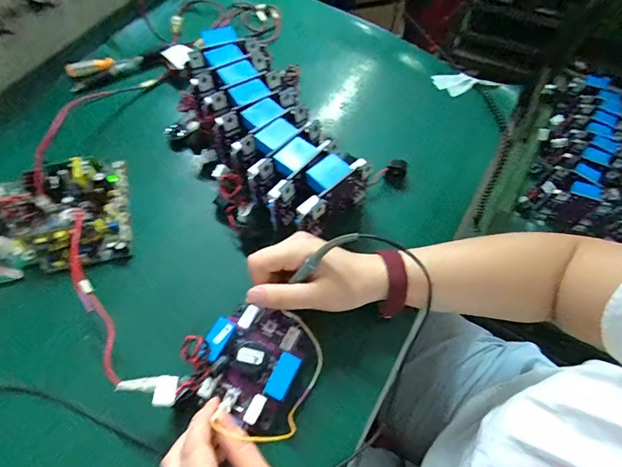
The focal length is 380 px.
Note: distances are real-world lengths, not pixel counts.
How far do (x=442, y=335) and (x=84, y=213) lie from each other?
51.0 cm

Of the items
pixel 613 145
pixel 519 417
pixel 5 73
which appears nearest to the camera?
pixel 519 417

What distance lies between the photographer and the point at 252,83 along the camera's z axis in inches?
15.67

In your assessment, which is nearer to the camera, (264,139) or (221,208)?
(221,208)

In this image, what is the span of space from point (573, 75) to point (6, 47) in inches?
40.17

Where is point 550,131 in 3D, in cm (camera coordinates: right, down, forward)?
(47.7, -20.4, 74.7)

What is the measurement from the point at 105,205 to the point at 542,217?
703 mm

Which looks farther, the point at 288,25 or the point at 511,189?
the point at 511,189

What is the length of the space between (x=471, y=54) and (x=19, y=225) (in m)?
1.720

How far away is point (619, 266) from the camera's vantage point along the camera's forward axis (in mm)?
332

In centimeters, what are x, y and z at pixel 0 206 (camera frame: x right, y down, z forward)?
(-31.4, -2.7, 37.9)

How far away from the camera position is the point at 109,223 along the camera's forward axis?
39.8cm

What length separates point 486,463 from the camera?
297 mm

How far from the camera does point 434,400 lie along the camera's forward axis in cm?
53.8

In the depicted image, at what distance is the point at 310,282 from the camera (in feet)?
1.047

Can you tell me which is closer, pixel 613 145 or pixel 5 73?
pixel 5 73

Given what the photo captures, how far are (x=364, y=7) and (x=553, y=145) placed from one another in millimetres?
1022

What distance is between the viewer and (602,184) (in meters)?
0.645

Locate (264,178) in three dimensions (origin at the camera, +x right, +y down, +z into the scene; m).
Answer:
(-0.045, -0.053, 0.365)

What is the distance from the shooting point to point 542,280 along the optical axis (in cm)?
35.5

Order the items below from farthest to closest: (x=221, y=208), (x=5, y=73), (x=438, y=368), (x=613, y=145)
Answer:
(x=613, y=145) → (x=438, y=368) → (x=5, y=73) → (x=221, y=208)

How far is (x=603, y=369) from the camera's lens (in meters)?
0.279

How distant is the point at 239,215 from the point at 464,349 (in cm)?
40.1
